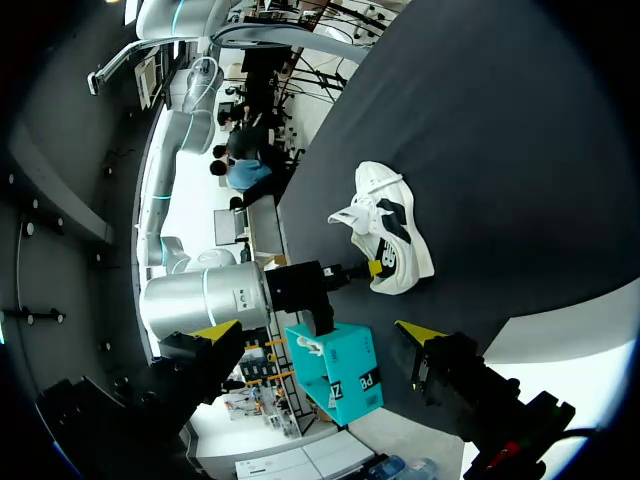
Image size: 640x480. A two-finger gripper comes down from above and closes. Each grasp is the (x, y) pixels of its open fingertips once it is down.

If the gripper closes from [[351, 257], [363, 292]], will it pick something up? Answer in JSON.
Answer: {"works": true}

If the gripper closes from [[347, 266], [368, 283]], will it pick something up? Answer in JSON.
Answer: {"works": false, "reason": "off_balance"}

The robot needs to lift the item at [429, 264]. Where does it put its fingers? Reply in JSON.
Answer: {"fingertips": [[346, 204], [350, 229]]}

